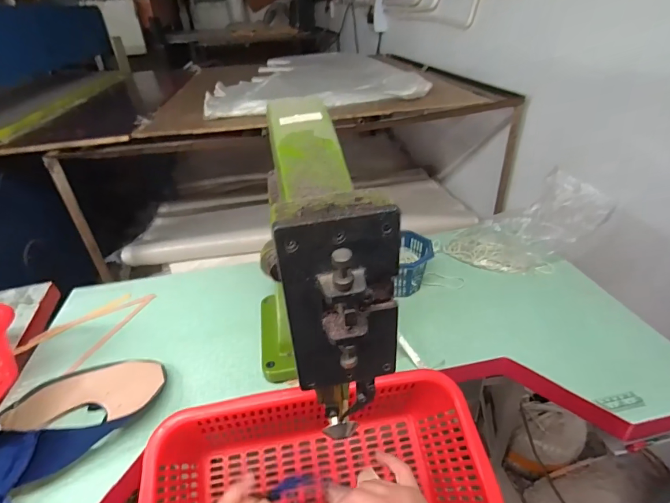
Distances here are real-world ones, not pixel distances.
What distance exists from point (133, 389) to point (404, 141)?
209.2cm

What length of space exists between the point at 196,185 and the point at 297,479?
200.8 centimetres

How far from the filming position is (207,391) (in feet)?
1.806

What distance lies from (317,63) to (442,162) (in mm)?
848

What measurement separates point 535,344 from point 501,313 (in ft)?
0.264

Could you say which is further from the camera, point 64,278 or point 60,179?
point 64,278

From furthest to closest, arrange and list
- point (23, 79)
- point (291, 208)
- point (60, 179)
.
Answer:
point (23, 79) → point (60, 179) → point (291, 208)

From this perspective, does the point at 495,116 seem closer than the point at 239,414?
No

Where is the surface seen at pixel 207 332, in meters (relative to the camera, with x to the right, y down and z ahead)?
(-0.217, 0.138, 0.645)

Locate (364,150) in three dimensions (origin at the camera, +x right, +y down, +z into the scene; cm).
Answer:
(19.6, -68.1, 255.7)

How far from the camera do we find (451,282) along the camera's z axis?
73.4cm

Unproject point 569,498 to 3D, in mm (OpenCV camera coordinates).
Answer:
(574, 604, 932)

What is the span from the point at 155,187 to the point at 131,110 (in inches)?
21.61

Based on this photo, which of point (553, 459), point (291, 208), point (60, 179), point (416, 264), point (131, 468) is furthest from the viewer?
point (60, 179)

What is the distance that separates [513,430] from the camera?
1.021 meters

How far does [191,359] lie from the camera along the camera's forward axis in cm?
59.8

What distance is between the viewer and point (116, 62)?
2308mm

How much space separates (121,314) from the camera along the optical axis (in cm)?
70.5

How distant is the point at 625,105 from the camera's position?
3.657 ft

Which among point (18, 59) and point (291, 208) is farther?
point (18, 59)

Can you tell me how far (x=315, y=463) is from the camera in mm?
587

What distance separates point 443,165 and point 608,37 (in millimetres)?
934

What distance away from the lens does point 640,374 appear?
52.1cm
